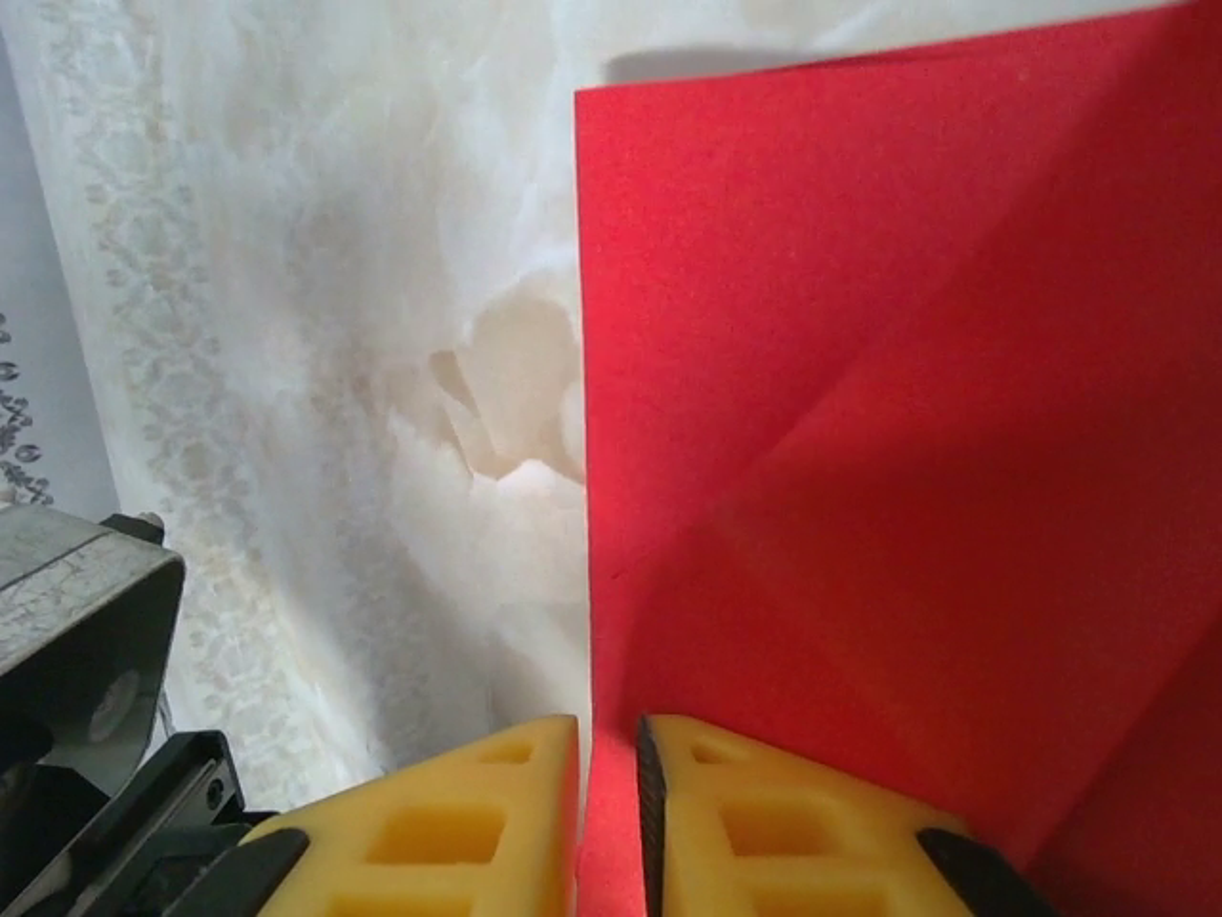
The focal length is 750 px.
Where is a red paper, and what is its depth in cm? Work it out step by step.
Location: (905, 295)
Endpoints: (899, 58), (899, 788)
Apparent size = 788 - 58 = 730 px
Real size ≈ 6.2 cm
Depth = focal length * real size / apparent size = 750 * 6.2 / 730 = 6.4 cm
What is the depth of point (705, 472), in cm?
7.9
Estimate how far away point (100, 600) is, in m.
0.098
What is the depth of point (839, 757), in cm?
7.3
